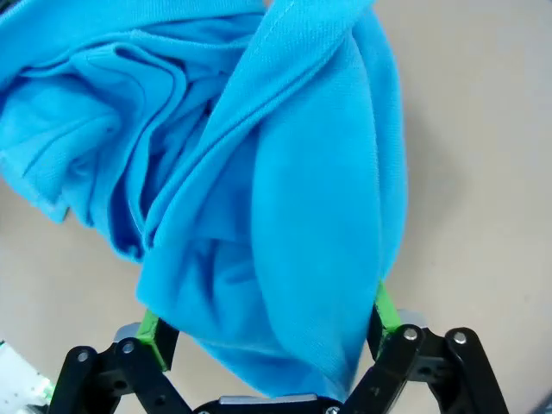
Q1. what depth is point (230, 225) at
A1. 4 inches

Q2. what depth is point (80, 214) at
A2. 6 inches

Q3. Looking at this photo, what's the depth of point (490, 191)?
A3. 6 inches

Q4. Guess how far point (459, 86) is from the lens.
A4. 5 inches

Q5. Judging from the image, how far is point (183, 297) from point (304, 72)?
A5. 3 inches

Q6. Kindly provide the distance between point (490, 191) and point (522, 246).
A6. 2 inches

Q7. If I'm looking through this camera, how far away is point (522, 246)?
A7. 6 inches

